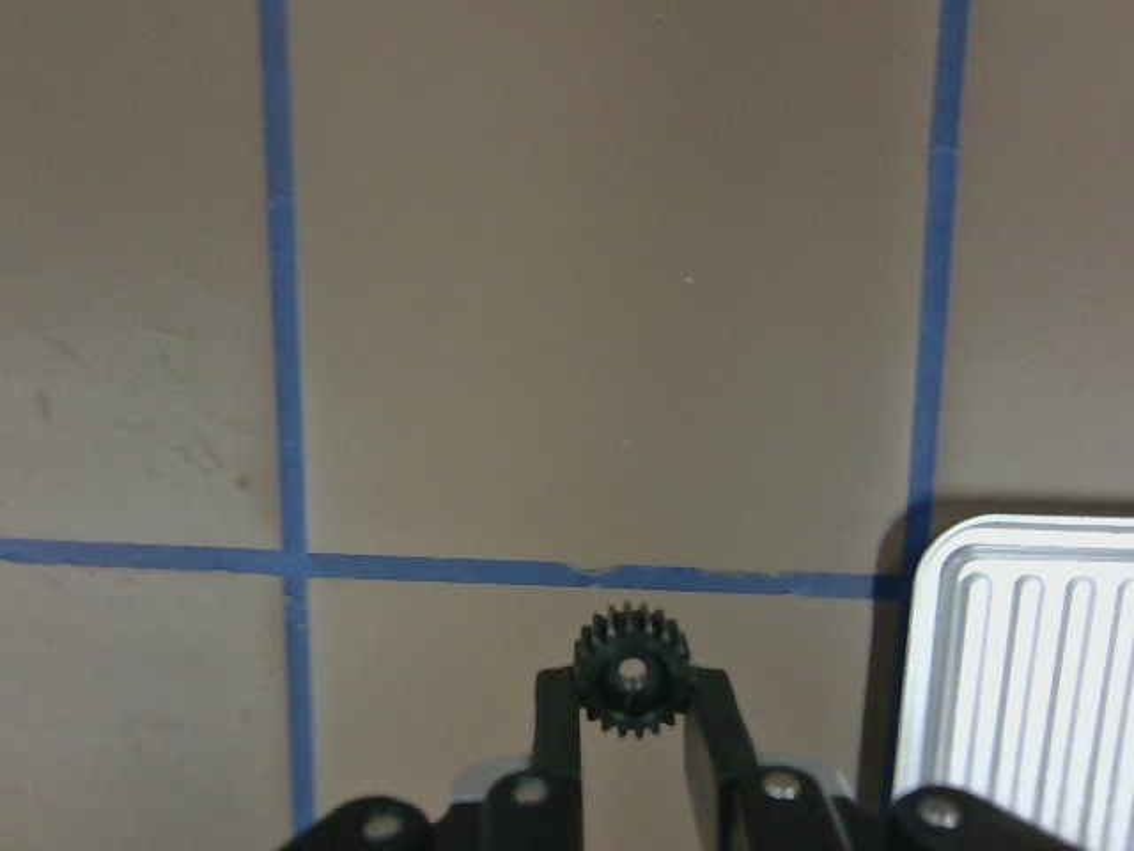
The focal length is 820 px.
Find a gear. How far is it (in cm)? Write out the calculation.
Location: (635, 678)
Edge pixels: (634, 608), (634, 733)
Apparent size = 733 - 608 = 125 px
Real size: about 2.3 cm
Depth = focal length * real size / apparent size = 820 * 2.3 / 125 = 15.1 cm
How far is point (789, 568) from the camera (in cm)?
31.9
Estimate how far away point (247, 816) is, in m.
0.341
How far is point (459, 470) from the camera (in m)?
0.315
